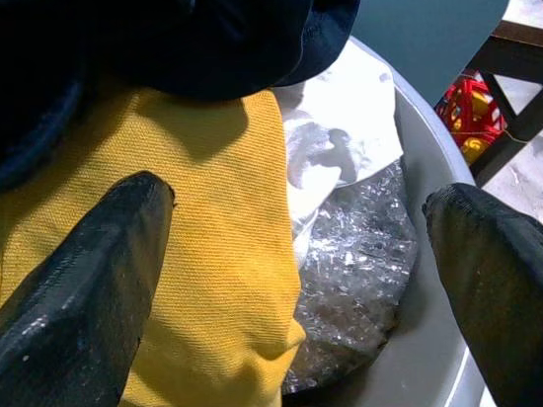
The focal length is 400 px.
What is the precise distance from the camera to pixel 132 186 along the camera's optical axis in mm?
89

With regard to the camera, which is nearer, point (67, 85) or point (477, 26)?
point (67, 85)

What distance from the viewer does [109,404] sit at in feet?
0.235

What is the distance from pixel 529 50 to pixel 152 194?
2.238 ft

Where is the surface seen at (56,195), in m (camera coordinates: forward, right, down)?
(0.115, -0.064, -0.003)

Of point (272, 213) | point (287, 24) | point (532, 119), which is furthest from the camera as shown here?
point (532, 119)

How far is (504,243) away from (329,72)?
0.456ft

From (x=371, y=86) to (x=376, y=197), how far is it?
0.058 meters

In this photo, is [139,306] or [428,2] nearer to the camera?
[139,306]

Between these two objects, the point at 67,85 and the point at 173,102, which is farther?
the point at 173,102

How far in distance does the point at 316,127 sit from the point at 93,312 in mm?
133

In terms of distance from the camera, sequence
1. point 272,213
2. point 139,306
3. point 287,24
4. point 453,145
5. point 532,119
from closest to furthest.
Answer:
point 139,306 < point 287,24 < point 272,213 < point 453,145 < point 532,119

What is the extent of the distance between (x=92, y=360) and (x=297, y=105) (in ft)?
0.457

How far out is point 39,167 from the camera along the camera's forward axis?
3.67 inches

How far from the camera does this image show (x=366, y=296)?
0.659ft

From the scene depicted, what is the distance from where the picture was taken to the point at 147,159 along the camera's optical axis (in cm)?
12.5

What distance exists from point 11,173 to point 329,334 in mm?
160

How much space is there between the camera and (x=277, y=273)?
0.148 meters

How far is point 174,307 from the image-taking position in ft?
0.406

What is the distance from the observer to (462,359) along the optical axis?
158mm

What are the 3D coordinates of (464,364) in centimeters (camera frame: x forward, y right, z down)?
(15.7, 7.5, 6.3)

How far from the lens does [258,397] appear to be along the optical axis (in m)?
0.144

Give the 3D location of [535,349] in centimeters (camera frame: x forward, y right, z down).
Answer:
(6.6, 4.3, 2.4)
